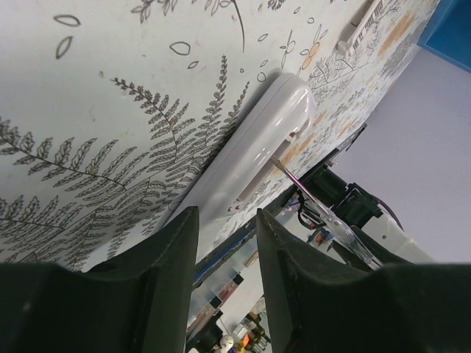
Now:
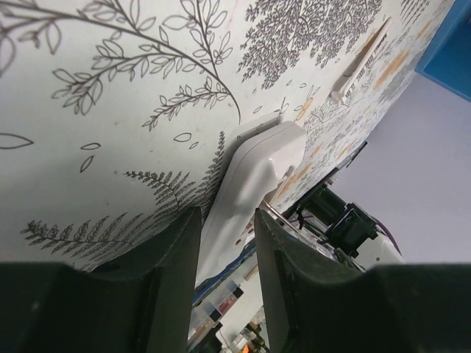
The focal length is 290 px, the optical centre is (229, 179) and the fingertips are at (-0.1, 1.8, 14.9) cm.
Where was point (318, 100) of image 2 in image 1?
[324, 48]
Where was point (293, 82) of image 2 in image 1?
[301, 12]
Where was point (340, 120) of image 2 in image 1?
[344, 86]
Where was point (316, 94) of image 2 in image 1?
[323, 39]
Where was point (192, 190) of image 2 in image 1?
[191, 130]
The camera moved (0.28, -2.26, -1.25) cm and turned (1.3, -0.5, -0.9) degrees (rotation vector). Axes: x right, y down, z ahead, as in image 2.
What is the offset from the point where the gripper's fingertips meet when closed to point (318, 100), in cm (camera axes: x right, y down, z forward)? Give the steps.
Same point in image 1: (324, 48)
Lens distortion: small
Corrected for the turn = (324, 48) rotated by (-1.3, 0.5, 0.9) degrees = (328, 57)
Parallax in y = 57 − 100 = -43 px
Pixels from centre = 57 − 179 = -122 px
Depth = (focal length × move down − pixels from centre × move ahead) ÷ parallax = (290 × (-2.26) − (-122) × (-1.25)) ÷ (-43) = (-655.4 − 152.5) ÷ (-43) = -807.9 ÷ (-43) = 18.8 cm
Right of the camera = (x − centre x) × depth ÷ focal length = (318 − 229) × 18.8 ÷ 290 = 5.8 cm
Down from the camera = (y − centre y) × depth ÷ focal length = (100 − 179) × 18.8 ÷ 290 = -5.1 cm
From the fingertips = (right, down, depth) − fingertips = (5.8, -5.1, 18.8) − (-0.1, 1.8, 14.9) = (5.9, -6.9, 3.9) cm
Would the fingertips close on that exact spot? no
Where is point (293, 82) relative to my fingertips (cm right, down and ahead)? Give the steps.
Same point in image 1: (301, 12)
Lens distortion: small
Corrected for the turn = (301, 12) rotated by (-1.3, 0.5, 0.9) degrees = (305, 21)
Parallax in y = 21 − 82 = -61 px
Pixels from centre = 21 − 179 = -158 px
Depth = (focal length × move down − pixels from centre × move ahead) ÷ parallax = (290 × (-2.26) − (-158) × (-1.25)) ÷ (-61) = (-655.4 − 197.5) ÷ (-61) = -852.9 ÷ (-61) = 14.0 cm
Right of the camera = (x − centre x) × depth ÷ focal length = (293 − 229) × 14.0 ÷ 290 = 3.1 cm
Down from the camera = (y − centre y) × depth ÷ focal length = (82 − 179) × 14.0 ÷ 290 = -4.7 cm
From the fingertips = (right, down, depth) − fingertips = (3.1, -4.7, 14.0) − (-0.1, 1.8, 14.9) = (3.2, -6.5, -0.9) cm
Would the fingertips close on that exact spot? no
